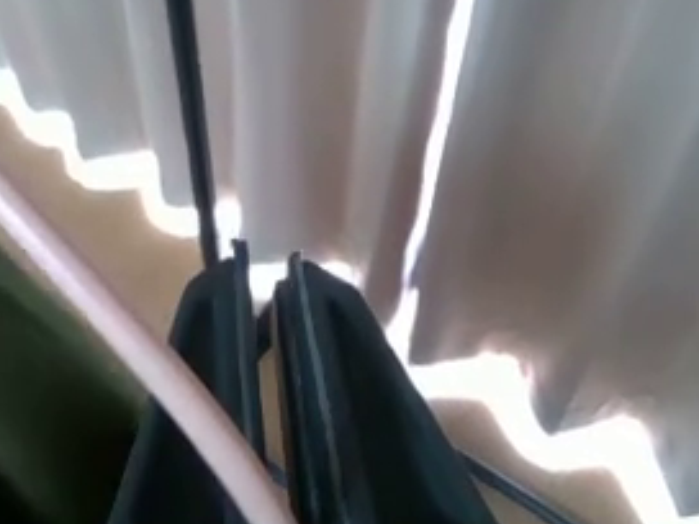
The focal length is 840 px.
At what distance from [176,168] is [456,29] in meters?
0.52

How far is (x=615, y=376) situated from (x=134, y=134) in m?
0.68

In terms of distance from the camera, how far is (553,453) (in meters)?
1.07

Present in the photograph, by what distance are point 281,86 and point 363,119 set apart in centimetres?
8.8

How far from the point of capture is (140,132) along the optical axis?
1131mm

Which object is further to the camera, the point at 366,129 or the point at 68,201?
the point at 68,201

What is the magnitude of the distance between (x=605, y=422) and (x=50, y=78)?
0.81 metres

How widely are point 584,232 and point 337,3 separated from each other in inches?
12.26

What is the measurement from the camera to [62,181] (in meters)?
1.28

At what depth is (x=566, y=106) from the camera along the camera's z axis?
0.72 meters

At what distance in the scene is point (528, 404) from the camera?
1.10 metres

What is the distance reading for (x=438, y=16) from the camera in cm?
69.7

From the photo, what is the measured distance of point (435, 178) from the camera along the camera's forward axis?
854 mm

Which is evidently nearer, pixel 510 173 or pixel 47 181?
pixel 510 173

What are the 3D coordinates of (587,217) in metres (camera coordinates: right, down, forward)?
(0.209, -0.038, 0.797)

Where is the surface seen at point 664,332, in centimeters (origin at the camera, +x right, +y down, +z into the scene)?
(30.1, 7.1, 86.6)

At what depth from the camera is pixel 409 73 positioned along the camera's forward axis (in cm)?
75.3

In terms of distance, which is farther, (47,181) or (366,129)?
(47,181)

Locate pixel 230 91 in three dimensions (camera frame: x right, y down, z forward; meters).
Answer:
(-0.136, -0.191, 0.943)

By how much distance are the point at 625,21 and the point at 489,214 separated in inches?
10.17

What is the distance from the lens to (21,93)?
116.4cm
